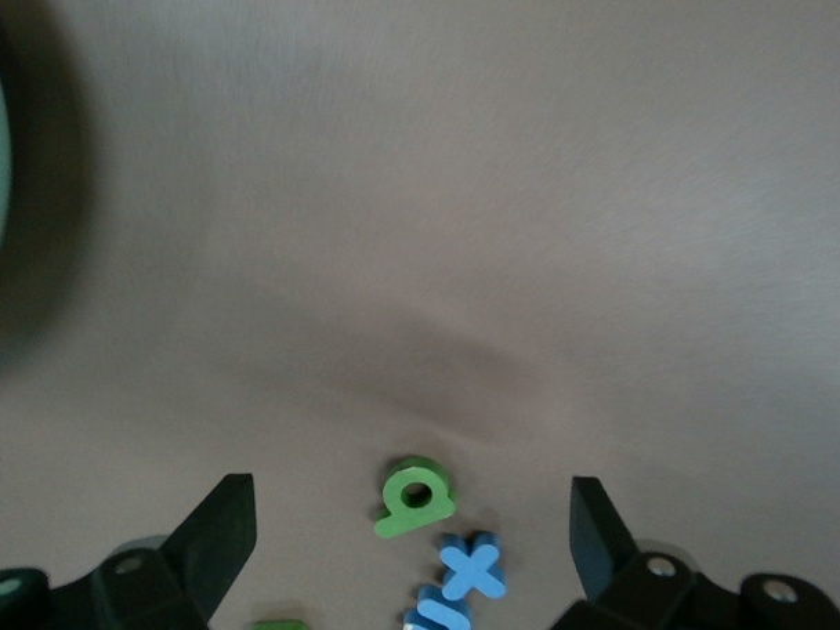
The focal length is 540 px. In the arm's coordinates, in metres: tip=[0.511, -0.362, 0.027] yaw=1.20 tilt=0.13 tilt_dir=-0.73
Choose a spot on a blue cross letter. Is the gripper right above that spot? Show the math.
Blue cross letter: at (471, 568)
Where the gripper would land: (422, 452)
Offset right in the picture ~ 0.018 m
Offset up in the picture ~ -0.046 m
Picture right, in the arm's axes = (cos(yaw), sin(yaw)) = (cos(1.20), sin(1.20)) = (0.362, 0.932)
Picture up, in the arm's axes = (-sin(yaw), cos(yaw)) = (-0.932, 0.362)
Move = offset right * picture right + offset up * picture up = 0.018 * (0.362, 0.932) + (-0.046) * (-0.932, 0.362) = (0.049, 0.000) m
New position = tip + move = (0.511, -0.362) + (0.049, 0.000) = (0.560, -0.362) m
Distance to move = sqrt(0.049**2 + 0.000**2) = 0.049 m
Lined up (within 0.02 m)? 0.049 >= 0.02, so no
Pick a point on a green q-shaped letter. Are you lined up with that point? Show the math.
Green q-shaped letter: at (412, 496)
Where the gripper would land: (422, 452)
Offset right in the picture ~ -0.005 m
Offset up in the picture ~ -0.019 m
Picture right, in the arm's axes = (cos(yaw), sin(yaw)) = (cos(1.20), sin(1.20)) = (0.362, 0.932)
Picture up, in the arm's axes = (-sin(yaw), cos(yaw)) = (-0.932, 0.362)
Move = offset right * picture right + offset up * picture up = -0.005 * (0.362, 0.932) + (-0.019) * (-0.932, 0.362) = (0.016, -0.012) m
New position = tip + move = (0.511, -0.362) + (0.016, -0.012) = (0.527, -0.374) m
Distance to move = sqrt(0.016**2 + (-0.012)**2) = 0.02000 m
Lined up (within 0.02 m)? 0.02000 >= 0.02, so no
